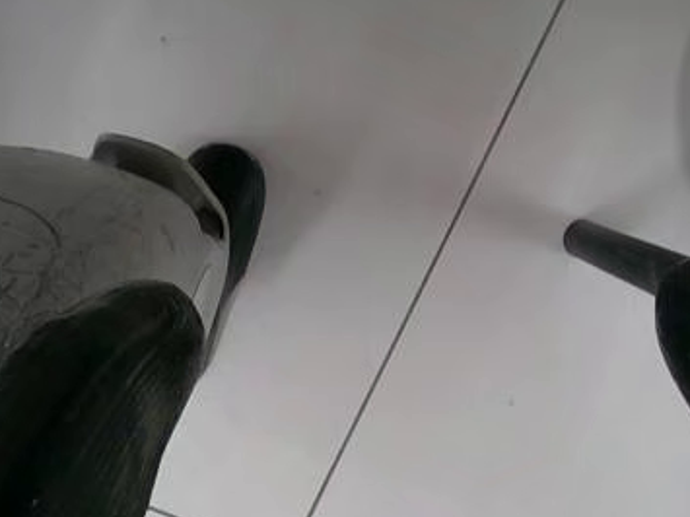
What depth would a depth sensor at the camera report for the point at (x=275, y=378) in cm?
62.4 centimeters
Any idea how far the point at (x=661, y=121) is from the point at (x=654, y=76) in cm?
3.6 centimeters
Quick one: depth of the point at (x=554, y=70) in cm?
59.6 centimeters
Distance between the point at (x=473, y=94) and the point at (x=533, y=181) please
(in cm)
8.5 centimeters
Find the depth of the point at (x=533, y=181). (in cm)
61.4 centimeters
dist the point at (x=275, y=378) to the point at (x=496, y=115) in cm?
26.8 centimeters
